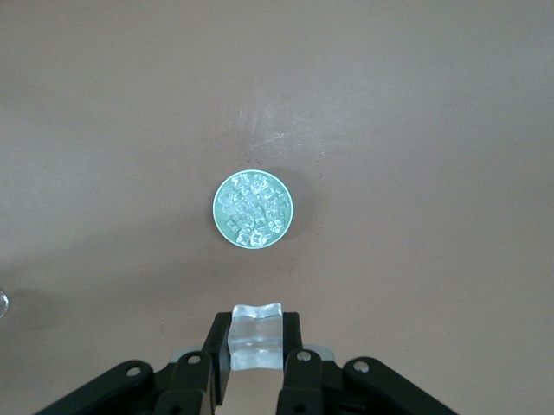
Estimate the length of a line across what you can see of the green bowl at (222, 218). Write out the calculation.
True span: about 13.4 cm
Edge pixels: (213, 209), (293, 209)
Span in the image = 293 - 213 = 80 px
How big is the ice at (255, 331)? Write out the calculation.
True span: about 2.5 cm
Edge pixels: (255, 307), (255, 367)
Span in the image = 367 - 307 = 60 px
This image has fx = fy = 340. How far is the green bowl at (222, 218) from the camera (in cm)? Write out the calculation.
Distance = focal length * true span / span in the image = 340 * 13.4 / 80 = 57.0 cm
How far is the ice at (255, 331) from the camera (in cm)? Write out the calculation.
Distance = focal length * true span / span in the image = 340 * 2.5 / 60 = 14.2 cm
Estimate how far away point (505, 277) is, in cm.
63.5
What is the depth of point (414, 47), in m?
0.572
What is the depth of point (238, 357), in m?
0.142
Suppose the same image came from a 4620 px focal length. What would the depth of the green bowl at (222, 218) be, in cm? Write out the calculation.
Distance = focal length * true span / span in the image = 4620 * 13.4 / 80 = 773.9 cm
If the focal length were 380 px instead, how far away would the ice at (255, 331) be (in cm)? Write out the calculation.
Distance = focal length * true span / span in the image = 380 * 2.5 / 60 = 15.8 cm
